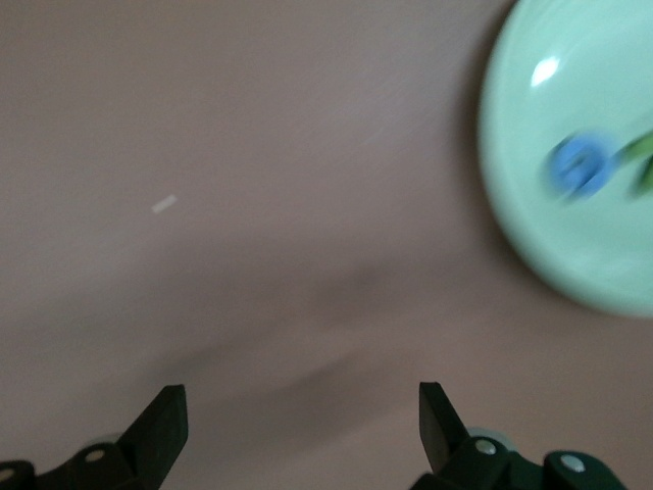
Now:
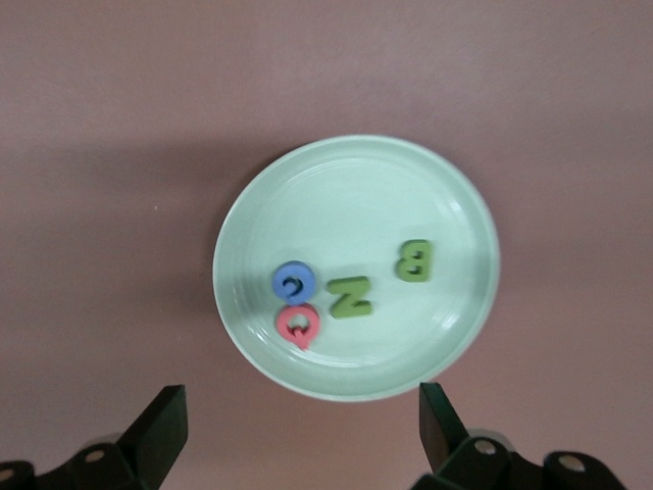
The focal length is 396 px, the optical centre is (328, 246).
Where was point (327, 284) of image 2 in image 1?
[627, 148]
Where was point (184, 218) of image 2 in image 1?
[417, 135]
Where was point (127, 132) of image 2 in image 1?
[321, 52]
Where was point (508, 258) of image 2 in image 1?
out of view
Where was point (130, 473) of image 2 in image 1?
on the gripper
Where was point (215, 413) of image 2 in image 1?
[527, 398]
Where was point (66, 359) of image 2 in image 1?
[320, 387]
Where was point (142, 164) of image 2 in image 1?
[349, 85]
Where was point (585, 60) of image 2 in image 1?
out of view
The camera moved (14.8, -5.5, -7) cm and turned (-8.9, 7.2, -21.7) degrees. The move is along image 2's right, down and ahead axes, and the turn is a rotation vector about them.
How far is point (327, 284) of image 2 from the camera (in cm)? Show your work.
Same point in image 1: (627, 148)
Lens distortion: small
Without the rotation = (627, 148) rotated by (8.9, -7.2, 21.7) degrees = (587, 197)
Parallax in x = 587 - 327 = 260 px
Pixels from centre = 587 - 328 = 259 px
Depth = (focal length * move right - pixels from centre * move ahead) / parallax = (396 * 14.8 - 259 * (-7)) / 260 = (5860.8 - (-1813)) / 260 = 7673.8 / 260 = 29.5 cm
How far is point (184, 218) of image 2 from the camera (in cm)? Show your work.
Same point in image 1: (417, 135)
Lens distortion: small
Without the rotation = (417, 135) rotated by (8.9, -7.2, 21.7) degrees = (417, 104)
Parallax in x = 417 - 184 = 233 px
Pixels from centre = 417 - 328 = 89 px
Depth = (focal length * move right - pixels from centre * move ahead) / parallax = (396 * 14.8 - 89 * (-7)) / 233 = (5860.8 - (-623)) / 233 = 6483.8 / 233 = 27.8 cm
